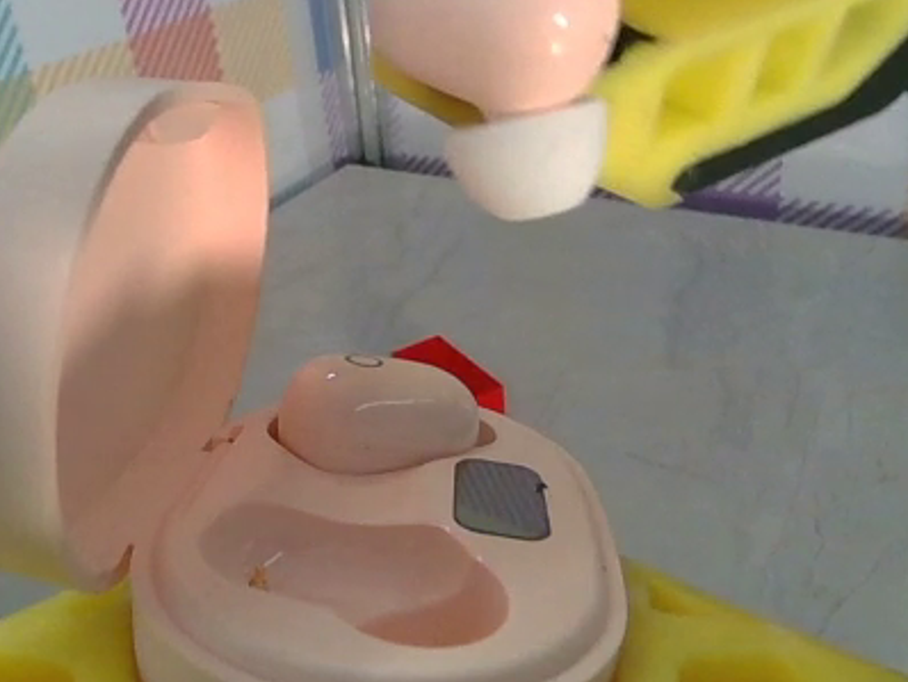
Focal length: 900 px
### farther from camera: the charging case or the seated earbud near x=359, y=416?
seated earbud

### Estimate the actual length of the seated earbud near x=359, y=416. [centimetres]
2.0

